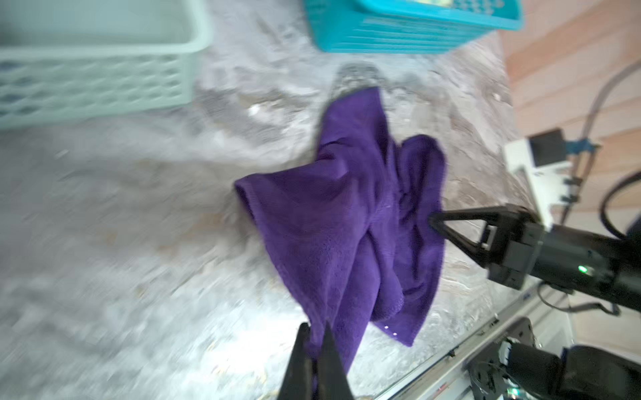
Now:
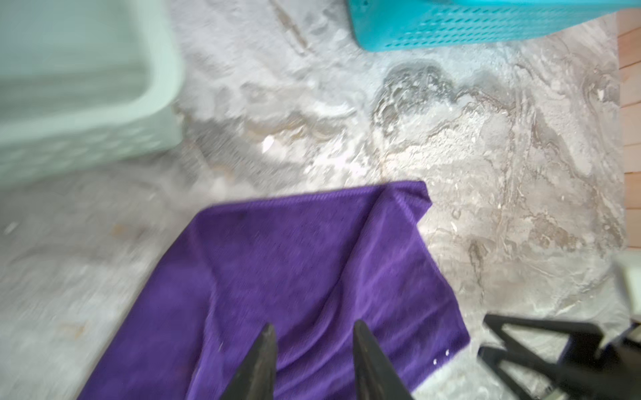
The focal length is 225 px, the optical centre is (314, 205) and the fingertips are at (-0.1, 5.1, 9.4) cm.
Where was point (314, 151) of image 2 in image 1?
[289, 118]
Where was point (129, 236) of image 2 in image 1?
[151, 168]
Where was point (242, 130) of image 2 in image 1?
[235, 98]
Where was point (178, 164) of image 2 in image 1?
[188, 119]
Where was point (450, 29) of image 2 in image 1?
[380, 37]
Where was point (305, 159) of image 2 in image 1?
[283, 123]
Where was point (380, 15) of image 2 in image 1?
[330, 20]
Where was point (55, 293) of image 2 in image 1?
[94, 206]
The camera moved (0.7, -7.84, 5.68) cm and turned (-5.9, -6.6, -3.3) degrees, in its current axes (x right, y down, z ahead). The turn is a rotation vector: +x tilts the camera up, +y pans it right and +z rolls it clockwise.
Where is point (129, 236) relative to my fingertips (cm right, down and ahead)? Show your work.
In image 1: (151, 168)
Lens distortion: small
Without the rotation = (151, 168) rotated by (5.9, 6.6, 3.3) degrees = (187, 139)
Disparity in y = 139 - 236 = -97 px
Pixels from centre = 139 - 205 = -66 px
Depth = (focal length · move down - pixels from centre · move ahead) / disparity = (225 · (-7.84) - (-66) · 5.68) / (-97) = (-1764 - (-374.88)) / (-97) = -1389.12 / (-97) = 14.3 cm
Right of the camera ≈ -11.8 cm
Down from the camera ≈ 1.8 cm
Offset = (right, down, depth) - fingertips = (-11.8, 1.8, 14.3) - (-0.1, 5.1, 9.4) = (-11.7, -3.3, 4.9) cm
Would the fingertips close on that exact spot? no
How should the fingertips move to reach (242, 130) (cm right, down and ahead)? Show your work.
In image 1: (235, 98)
Lens distortion: small, but non-square pixels can throw off triangulation
Depth ≈ 17.3 cm
Right of the camera ≈ -5.5 cm
Down from the camera ≈ -5.5 cm
Offset = (right, down, depth) - fingertips = (-5.5, -5.5, 17.3) - (-0.1, 5.1, 9.4) = (-5.4, -10.6, 7.9) cm
Would the fingertips close on that exact spot? no
